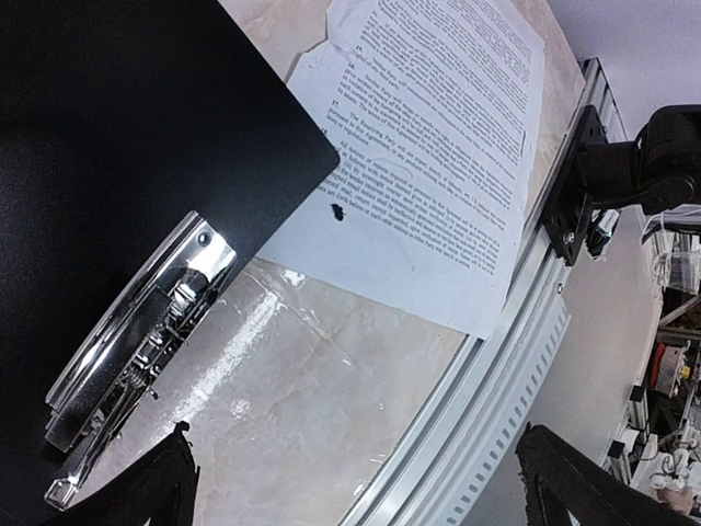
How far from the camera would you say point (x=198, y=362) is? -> 154 millimetres
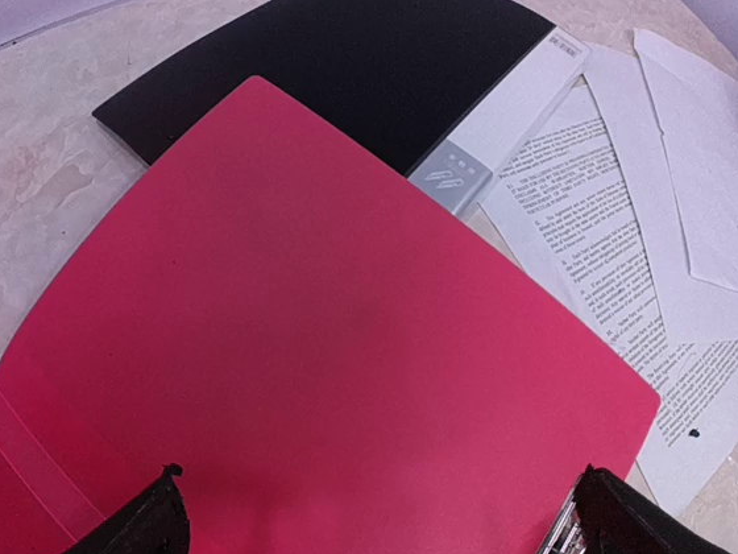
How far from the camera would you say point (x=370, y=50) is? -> 301 millimetres
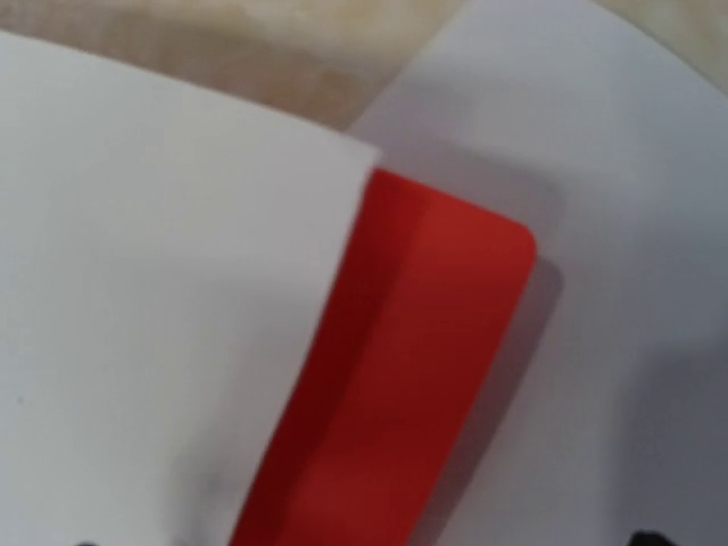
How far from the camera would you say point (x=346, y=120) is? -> 151 millimetres
